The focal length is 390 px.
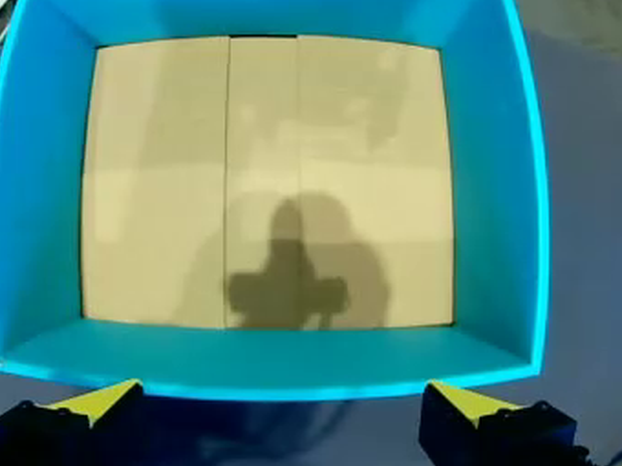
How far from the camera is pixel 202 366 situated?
0.232 meters

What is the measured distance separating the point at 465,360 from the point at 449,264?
0.419 feet

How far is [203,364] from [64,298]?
0.534ft

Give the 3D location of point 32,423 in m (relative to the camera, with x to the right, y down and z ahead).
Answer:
(-0.056, 0.038, 0.056)

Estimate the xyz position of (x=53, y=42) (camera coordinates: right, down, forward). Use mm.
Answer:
(-216, -166, 248)

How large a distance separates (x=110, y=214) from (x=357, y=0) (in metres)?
0.293

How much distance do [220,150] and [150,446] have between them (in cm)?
30.5

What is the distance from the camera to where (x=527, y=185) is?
0.748ft

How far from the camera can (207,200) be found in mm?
335

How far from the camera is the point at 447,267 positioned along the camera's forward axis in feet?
1.147

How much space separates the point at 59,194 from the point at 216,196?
145 mm

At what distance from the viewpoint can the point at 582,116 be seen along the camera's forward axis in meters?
0.371

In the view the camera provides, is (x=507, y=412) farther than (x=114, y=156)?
No

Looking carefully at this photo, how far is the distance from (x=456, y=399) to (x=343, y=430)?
296 millimetres

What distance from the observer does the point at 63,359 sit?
0.696 ft

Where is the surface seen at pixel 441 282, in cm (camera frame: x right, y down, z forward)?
(12.3, 4.6, 34.8)

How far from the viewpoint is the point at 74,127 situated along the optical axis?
0.304 m

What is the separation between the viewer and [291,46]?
0.342 metres

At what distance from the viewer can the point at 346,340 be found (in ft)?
0.997

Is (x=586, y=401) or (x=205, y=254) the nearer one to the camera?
(x=205, y=254)

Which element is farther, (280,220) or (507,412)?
(280,220)

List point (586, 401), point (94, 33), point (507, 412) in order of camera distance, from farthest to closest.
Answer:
point (586, 401) → point (94, 33) → point (507, 412)

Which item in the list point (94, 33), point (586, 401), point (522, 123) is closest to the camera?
point (522, 123)
